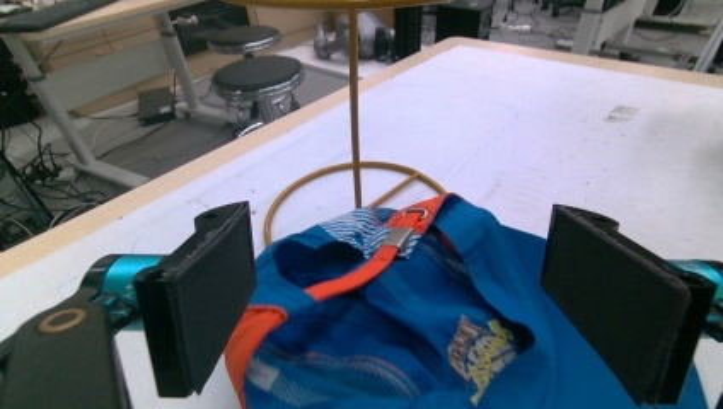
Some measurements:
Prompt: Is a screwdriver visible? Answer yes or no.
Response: No.

Prompt: Point to the cap, then give the depth in millimetres.
Response: x=427, y=341, 201 mm

Prompt: Would the spot at pixel x=669, y=247 be more than 400 mm from the camera in this shot? Answer yes or no.
Response: No.

Prompt: Report the point-to-point distance between the spot at pixel x=655, y=55 and the spot at pixel x=493, y=51. (Unit: millimetres) Just the number.
Response: 2244

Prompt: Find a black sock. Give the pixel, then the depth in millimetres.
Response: Not visible.

Prompt: Measure the straight-line distance from the spot at pixel x=454, y=241 to the stand at x=353, y=111. (Unit: millimetres) Just the number.
Response: 108

